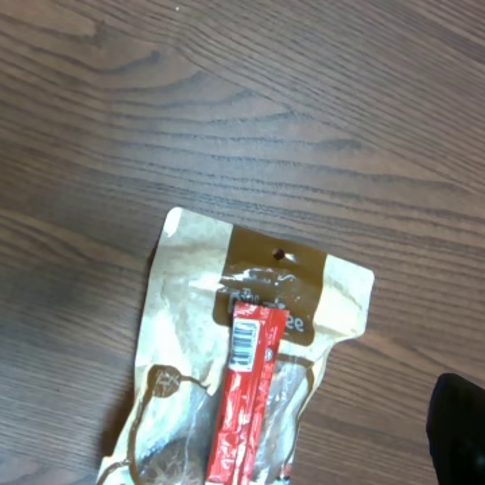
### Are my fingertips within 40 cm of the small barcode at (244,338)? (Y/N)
Y

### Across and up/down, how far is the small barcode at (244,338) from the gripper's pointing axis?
right 3.3 cm, then down 9.5 cm

